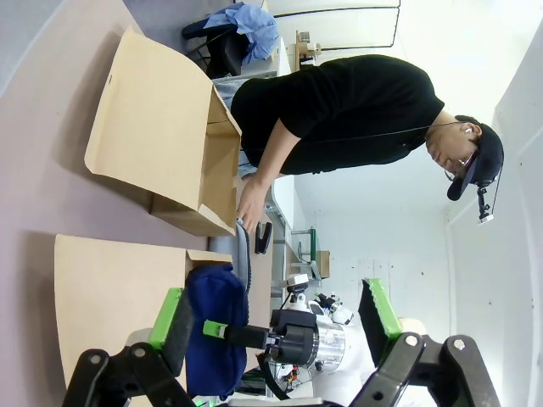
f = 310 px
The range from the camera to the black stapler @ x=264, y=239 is 1.11 meters.
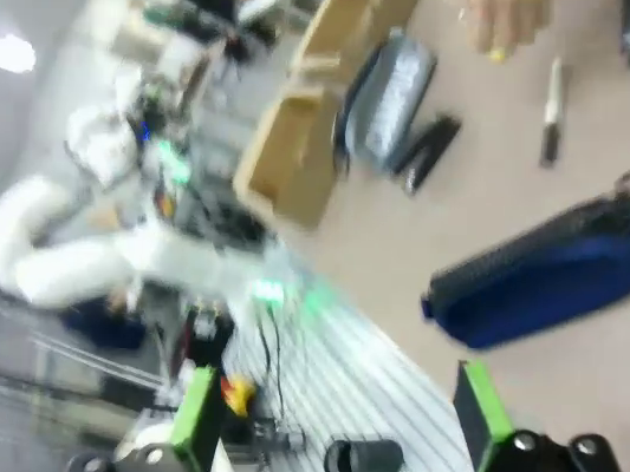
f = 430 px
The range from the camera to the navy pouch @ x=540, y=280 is 0.32 meters.
